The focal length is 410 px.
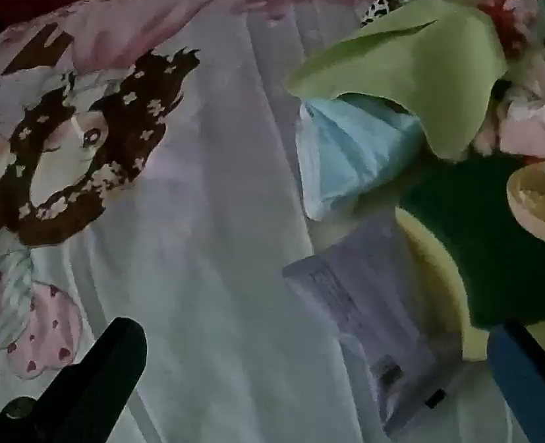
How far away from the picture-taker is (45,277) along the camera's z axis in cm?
23.7

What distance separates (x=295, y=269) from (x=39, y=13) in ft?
2.015

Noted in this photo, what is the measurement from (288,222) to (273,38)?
185 millimetres

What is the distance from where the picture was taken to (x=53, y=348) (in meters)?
0.212

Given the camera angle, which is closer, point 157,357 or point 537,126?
point 537,126

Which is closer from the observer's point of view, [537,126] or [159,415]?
[537,126]

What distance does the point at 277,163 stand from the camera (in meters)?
0.250

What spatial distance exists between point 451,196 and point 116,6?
446 millimetres

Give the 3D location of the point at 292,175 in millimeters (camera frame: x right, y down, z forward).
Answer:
(12, -27, 243)

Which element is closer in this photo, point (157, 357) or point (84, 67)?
point (157, 357)

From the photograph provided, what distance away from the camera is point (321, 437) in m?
0.166

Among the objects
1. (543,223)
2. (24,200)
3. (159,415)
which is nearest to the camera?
(543,223)

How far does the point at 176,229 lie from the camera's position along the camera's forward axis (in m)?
0.238

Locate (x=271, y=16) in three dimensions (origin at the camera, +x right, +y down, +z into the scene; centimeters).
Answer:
(-0.4, -19.0, 34.5)

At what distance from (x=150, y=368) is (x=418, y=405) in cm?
13.4

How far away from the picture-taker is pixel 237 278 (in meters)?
0.216

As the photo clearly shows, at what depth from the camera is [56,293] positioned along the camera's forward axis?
230mm

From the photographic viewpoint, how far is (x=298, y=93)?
0.246 m

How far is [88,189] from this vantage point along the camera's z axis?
268 millimetres

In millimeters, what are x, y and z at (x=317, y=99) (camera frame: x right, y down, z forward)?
(26, -71, 229)

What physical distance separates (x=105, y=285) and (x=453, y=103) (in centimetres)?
22.0

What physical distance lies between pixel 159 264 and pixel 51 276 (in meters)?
0.082

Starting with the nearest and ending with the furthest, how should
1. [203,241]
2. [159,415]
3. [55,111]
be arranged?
1. [159,415]
2. [203,241]
3. [55,111]
